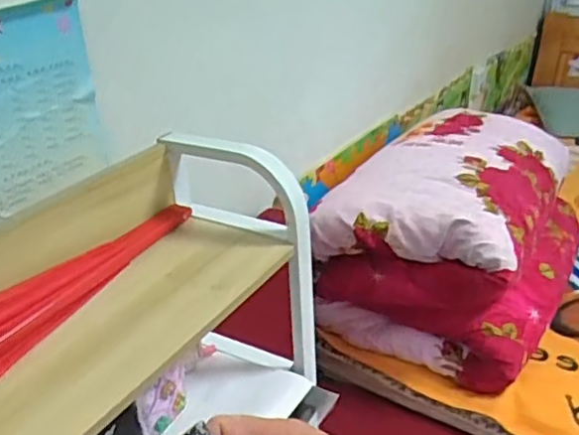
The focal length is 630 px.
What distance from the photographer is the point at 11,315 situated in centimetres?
59.8

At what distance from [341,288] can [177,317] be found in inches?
31.92

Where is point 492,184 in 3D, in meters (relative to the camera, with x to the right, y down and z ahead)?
(0.421, -0.069, 1.334)

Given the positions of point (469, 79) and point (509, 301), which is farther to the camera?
point (469, 79)

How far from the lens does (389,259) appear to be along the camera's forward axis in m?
1.31

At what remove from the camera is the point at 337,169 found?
1.60m

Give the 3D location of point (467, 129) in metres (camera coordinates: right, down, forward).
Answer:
(0.437, -0.215, 1.576)

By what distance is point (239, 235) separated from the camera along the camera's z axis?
31.22 inches

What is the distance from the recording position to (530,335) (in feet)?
4.57

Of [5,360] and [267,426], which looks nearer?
[267,426]

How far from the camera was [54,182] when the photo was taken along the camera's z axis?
0.87 m

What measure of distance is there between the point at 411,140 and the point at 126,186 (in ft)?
3.15

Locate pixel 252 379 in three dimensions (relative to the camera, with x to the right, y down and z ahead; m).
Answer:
(-0.048, 0.209, 0.816)

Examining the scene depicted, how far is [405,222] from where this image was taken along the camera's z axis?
4.136 feet

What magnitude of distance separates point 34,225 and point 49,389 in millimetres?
234

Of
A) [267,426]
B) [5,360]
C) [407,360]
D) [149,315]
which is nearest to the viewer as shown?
[267,426]

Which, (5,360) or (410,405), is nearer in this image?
(5,360)

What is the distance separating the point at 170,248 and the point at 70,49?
0.31 meters

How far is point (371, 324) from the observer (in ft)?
4.74

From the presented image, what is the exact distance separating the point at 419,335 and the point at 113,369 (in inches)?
35.79

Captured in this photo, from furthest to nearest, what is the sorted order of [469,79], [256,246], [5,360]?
[469,79] → [256,246] → [5,360]

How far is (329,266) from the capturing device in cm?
140.0

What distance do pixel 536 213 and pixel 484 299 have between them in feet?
0.81
